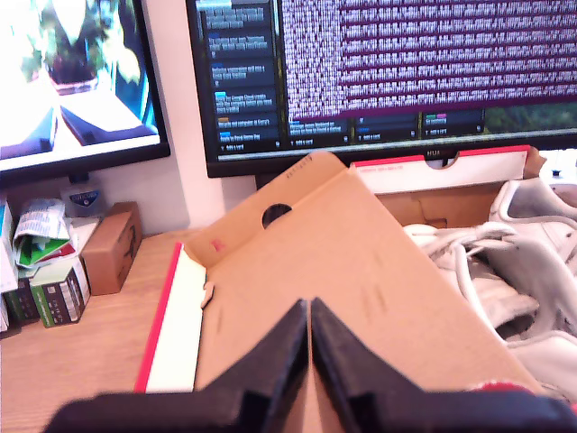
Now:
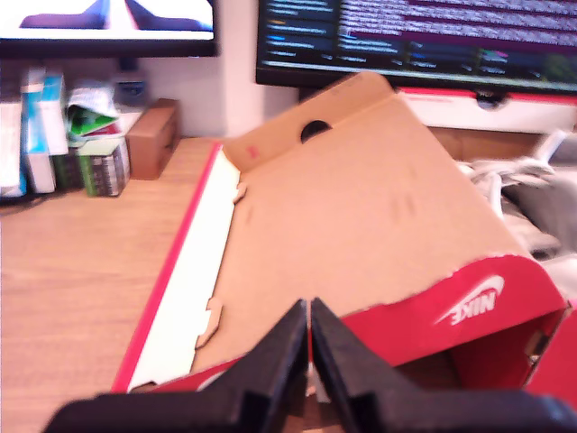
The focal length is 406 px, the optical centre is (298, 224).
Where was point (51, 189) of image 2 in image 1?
[4, 328]
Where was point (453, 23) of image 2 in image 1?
[391, 95]
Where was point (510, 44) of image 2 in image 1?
[448, 106]
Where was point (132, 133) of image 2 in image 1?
[86, 250]
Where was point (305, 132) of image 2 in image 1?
[266, 216]
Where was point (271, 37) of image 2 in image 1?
[217, 134]
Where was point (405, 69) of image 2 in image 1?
[352, 144]
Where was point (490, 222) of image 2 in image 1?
[465, 315]
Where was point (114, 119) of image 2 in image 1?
[66, 240]
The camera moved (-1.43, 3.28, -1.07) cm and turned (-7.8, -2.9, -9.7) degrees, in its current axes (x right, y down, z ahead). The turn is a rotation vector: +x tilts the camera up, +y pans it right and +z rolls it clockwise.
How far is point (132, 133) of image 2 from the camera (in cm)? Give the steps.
Same point in image 1: (86, 250)
Lens distortion: small
Without the rotation = (86, 250) rotated by (7.8, 2.9, 9.7) degrees = (113, 161)
Shift in y = 161 - 133 = 28 px
Pixels from centre = 161 - 224 = -63 px
Depth = (focal length * move down - pixels from centre * move ahead) / shift = (406 * 3.28 - (-63) * (-1.07)) / 28 = (1331.68 - 67.41) / 28 = 1264.27 / 28 = 45.2 cm
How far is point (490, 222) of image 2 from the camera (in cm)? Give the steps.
Same point in image 1: (465, 315)
Lens distortion: small
Without the rotation = (465, 315) rotated by (7.8, 2.9, 9.7) degrees = (472, 288)
Shift in y = 288 - 222 = 66 px
Pixels from centre = 288 - 224 = 64 px
Depth = (focal length * move down - pixels from centre * move ahead) / shift = (406 * 3.28 - 64 * (-1.07)) / 66 = (1331.68 - (-68.48)) / 66 = 1400.16 / 66 = 21.2 cm
